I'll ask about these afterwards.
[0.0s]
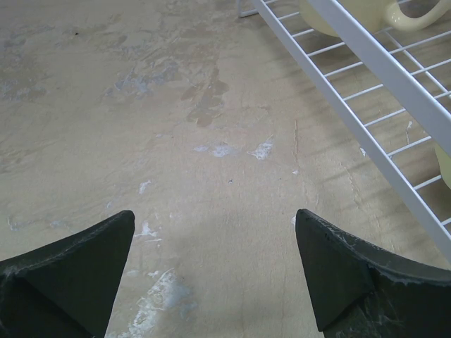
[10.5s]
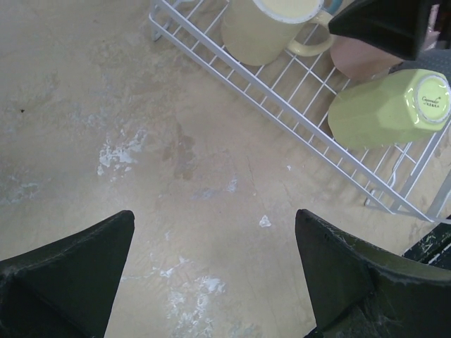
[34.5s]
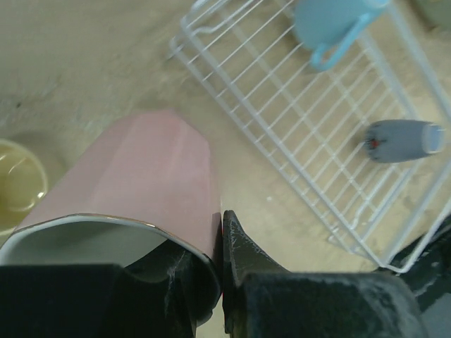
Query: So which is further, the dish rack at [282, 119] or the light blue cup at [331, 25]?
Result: the dish rack
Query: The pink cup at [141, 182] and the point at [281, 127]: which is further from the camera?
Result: the point at [281, 127]
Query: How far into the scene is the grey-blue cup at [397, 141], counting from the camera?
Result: 15.3 inches
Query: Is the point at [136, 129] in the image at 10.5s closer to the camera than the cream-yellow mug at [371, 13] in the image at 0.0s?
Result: no
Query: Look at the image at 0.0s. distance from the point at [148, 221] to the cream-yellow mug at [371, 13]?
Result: 9.7 inches
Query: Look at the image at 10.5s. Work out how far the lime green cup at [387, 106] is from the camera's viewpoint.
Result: 10.7 inches
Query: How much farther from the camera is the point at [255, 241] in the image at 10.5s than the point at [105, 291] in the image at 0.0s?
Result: 10.6 inches
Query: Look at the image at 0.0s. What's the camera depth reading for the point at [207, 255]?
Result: 8.1 inches
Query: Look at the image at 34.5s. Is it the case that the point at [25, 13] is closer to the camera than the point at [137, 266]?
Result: no
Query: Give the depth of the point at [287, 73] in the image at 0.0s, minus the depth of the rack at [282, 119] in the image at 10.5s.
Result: -4.5 inches
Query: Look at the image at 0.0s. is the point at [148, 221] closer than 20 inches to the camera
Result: yes
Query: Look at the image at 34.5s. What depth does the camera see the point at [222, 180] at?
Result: 15.7 inches
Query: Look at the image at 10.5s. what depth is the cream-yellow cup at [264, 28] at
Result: 10.2 inches
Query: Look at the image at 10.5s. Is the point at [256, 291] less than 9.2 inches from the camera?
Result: no
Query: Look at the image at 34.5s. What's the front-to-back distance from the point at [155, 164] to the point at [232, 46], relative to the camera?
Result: 10.9 inches
